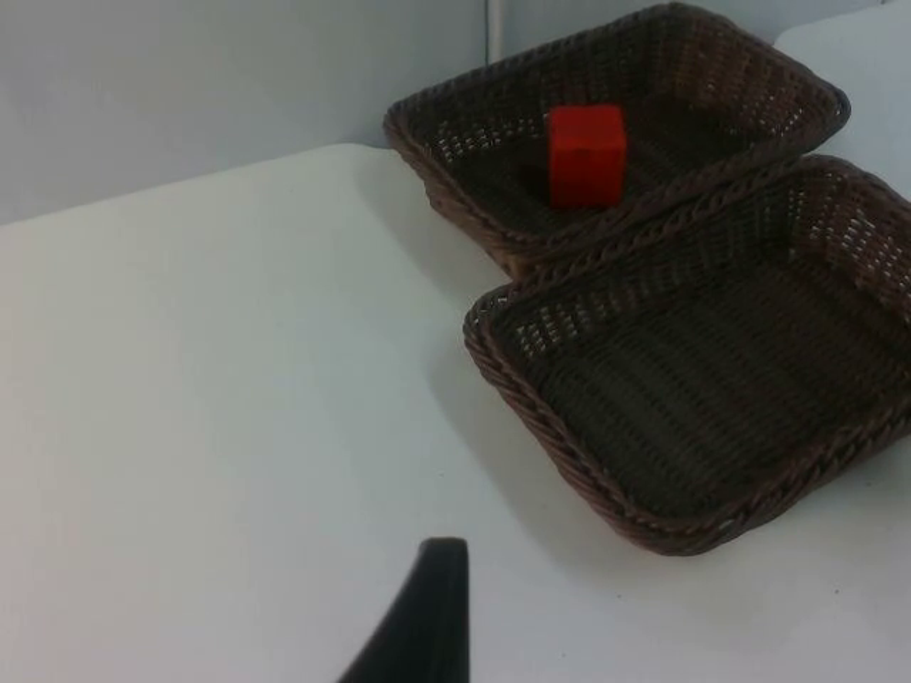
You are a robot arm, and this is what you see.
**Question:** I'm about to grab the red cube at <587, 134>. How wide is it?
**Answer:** The estimated width of the red cube at <587, 134> is 5.0 cm.

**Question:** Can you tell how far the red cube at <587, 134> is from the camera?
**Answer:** The red cube at <587, 134> is at a depth of 59.1 cm.

